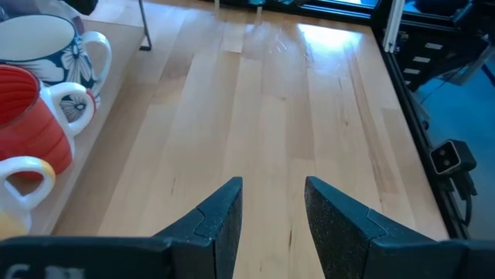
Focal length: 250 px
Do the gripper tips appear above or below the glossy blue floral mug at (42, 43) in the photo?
The gripper tips appear below the glossy blue floral mug at (42, 43) in the photo.

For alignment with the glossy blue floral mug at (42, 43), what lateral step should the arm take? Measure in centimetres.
That's 23.0 cm to the left.

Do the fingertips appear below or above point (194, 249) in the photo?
In the photo, the fingertips are above point (194, 249).

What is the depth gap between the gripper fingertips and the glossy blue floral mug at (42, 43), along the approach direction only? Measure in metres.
Something like 0.184 m.

